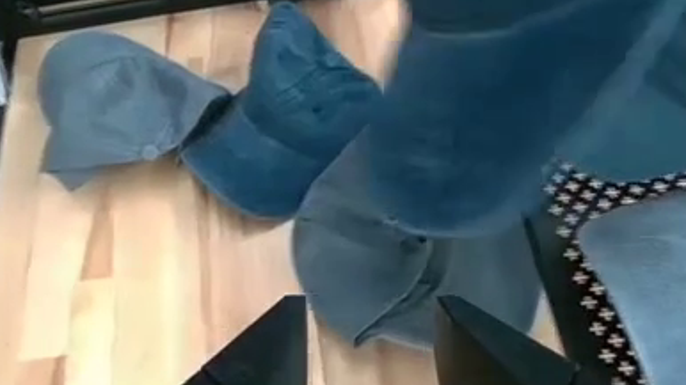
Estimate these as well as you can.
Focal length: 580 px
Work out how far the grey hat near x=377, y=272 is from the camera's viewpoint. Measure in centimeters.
49.5 cm
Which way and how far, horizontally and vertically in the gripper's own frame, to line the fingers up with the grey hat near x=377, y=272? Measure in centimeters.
right: 3.5 cm, down: 16.1 cm
